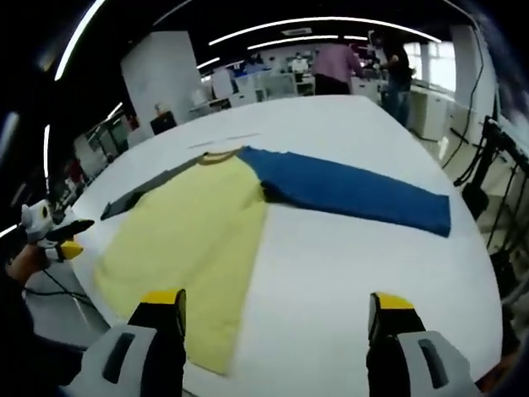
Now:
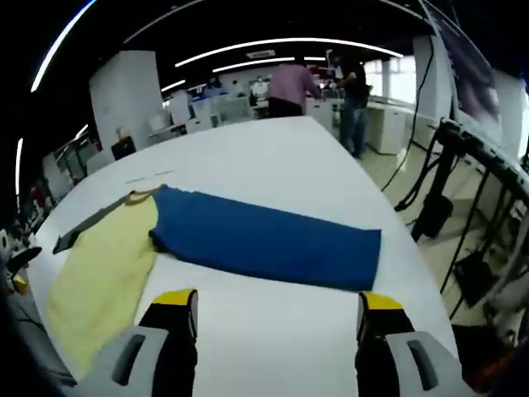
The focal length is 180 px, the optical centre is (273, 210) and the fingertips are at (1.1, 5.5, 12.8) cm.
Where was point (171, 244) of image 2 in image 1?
[290, 192]
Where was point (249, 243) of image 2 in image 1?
[354, 194]
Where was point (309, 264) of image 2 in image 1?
[403, 214]
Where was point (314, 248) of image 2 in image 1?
[404, 203]
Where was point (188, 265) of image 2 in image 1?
[307, 212]
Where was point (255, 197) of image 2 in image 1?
[340, 159]
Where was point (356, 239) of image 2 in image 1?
[431, 201]
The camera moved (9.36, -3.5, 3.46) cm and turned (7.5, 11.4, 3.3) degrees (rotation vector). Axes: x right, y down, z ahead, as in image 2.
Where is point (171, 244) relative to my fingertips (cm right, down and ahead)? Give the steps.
In image 1: (290, 192)
Lens distortion: too large to triangulate
Depth by eye: about 22.2 cm
Right of the camera: about -14.6 cm
Down from the camera: about 4.8 cm
From the fingertips = (right, down, depth) - fingertips = (-14.6, 4.8, 22.2) - (1.1, 5.5, 12.8) = (-15.7, -0.7, 9.4) cm
Is that point where the fingertips would close? no
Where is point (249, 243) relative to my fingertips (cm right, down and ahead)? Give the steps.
In image 1: (354, 194)
Lens distortion: too large to triangulate
Depth by eye: about 22.0 cm
Right of the camera = (x - centre x) * depth / focal length = (249 - 273) * 22.0 / 180 = -2.9 cm
Down from the camera = (y - centre y) * depth / focal length = (243 - 210) * 22.0 / 180 = 4.0 cm
From the fingertips = (right, down, depth) - fingertips = (-2.9, 4.0, 22.0) - (1.1, 5.5, 12.8) = (-4.0, -1.5, 9.2) cm
Is that point where the fingertips would close? no
